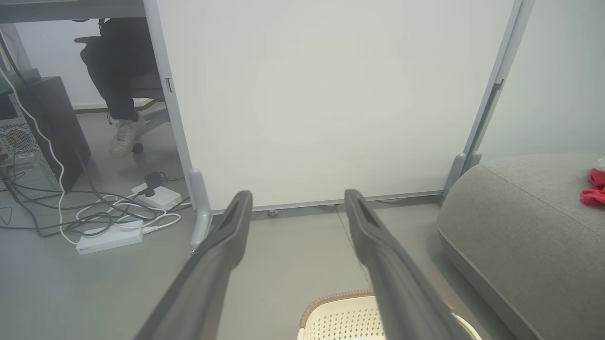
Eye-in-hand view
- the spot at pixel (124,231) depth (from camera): 30.6 inches
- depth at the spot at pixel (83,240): 28.9 inches
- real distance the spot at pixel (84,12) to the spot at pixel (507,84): 53.9 inches
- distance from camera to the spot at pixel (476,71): 27.6 inches
